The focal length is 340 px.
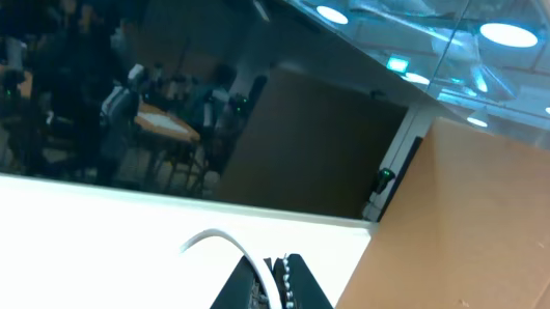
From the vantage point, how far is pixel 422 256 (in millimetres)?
920

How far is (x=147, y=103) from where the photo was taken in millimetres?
592

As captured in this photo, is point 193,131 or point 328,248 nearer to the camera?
point 193,131

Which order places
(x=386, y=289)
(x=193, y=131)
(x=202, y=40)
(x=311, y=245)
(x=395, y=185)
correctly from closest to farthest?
(x=202, y=40)
(x=193, y=131)
(x=311, y=245)
(x=386, y=289)
(x=395, y=185)

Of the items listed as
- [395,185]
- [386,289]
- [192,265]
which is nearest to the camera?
[192,265]

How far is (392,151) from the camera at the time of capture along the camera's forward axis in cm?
105.2

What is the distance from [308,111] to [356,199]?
37.4cm

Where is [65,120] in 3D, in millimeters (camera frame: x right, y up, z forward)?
(-333, 54, 531)

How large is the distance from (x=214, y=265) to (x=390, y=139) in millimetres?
639

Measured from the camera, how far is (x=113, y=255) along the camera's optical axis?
597 mm

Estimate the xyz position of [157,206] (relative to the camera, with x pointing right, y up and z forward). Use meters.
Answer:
(-0.216, -0.096, 0.616)

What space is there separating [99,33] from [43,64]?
0.092 meters

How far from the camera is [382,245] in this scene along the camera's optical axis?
1013 mm

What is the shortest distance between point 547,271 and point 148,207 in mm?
839

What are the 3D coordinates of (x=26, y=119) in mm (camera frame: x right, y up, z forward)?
(-375, 52, 500)

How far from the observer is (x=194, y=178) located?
69.7 cm

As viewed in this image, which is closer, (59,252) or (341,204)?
(59,252)

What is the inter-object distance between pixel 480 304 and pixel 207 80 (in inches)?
31.77

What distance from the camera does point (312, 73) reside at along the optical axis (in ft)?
2.542

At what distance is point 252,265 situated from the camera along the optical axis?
0.083 meters

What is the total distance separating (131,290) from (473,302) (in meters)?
0.777

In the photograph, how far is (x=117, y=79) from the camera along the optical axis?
55.2 cm

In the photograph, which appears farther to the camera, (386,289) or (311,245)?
(386,289)
